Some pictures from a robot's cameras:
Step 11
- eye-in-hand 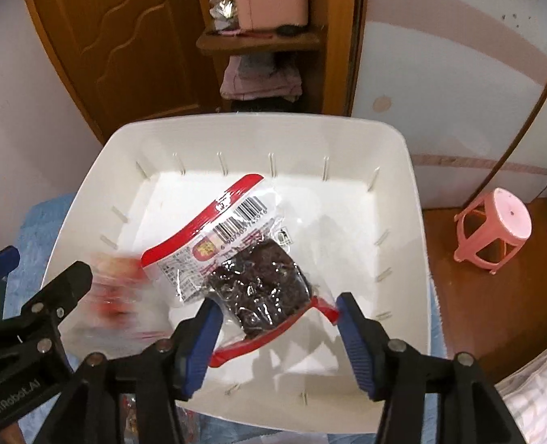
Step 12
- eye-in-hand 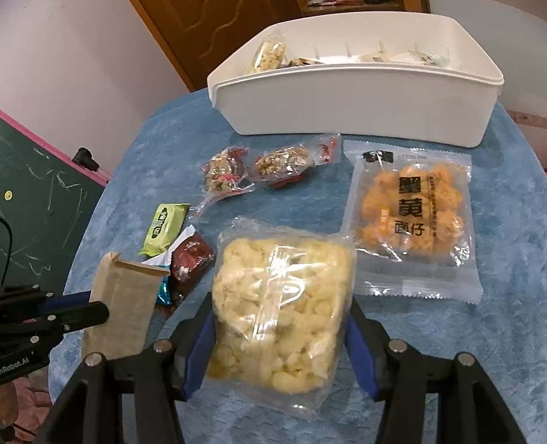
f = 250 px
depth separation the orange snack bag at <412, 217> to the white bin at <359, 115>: 75 mm
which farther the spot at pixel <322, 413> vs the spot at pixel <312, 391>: the spot at pixel <322, 413>
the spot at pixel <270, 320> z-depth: 84 mm
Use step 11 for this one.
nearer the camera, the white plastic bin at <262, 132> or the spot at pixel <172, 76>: the white plastic bin at <262, 132>
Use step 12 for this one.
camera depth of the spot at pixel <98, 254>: 294 mm
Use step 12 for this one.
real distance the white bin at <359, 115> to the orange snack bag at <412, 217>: 123 mm
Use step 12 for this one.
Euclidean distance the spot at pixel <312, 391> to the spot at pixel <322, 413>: 72 mm
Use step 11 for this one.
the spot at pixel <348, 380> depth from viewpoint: 176 mm
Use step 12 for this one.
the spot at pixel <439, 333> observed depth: 121 mm
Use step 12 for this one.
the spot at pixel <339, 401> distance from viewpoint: 121 mm
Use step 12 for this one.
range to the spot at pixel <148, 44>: 1029 mm
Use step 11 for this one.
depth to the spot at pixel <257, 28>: 483 mm
